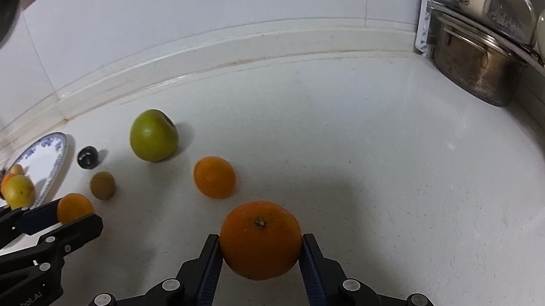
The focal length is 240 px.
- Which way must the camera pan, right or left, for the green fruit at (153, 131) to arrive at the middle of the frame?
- left
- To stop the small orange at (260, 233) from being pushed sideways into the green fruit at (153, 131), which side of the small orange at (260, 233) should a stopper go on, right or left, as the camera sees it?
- left
